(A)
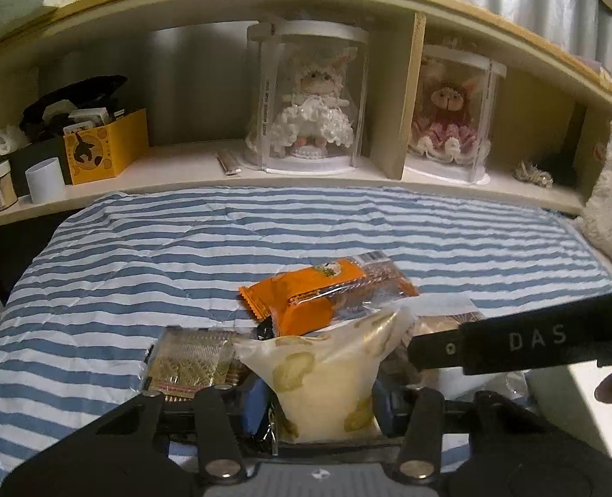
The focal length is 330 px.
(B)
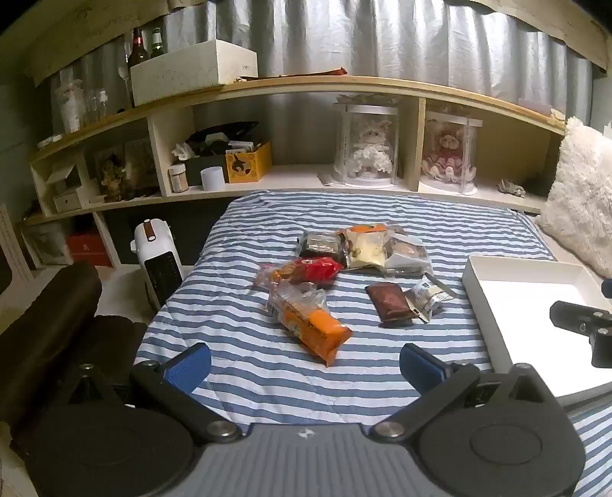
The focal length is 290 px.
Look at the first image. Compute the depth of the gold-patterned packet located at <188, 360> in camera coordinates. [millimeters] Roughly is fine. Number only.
166

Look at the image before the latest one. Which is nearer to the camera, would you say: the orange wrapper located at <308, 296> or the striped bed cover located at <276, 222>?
orange wrapper

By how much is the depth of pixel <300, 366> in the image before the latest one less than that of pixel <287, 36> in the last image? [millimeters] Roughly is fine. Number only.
568

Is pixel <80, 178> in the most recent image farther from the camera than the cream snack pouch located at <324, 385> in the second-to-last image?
yep

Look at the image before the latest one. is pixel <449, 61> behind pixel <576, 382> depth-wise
yep

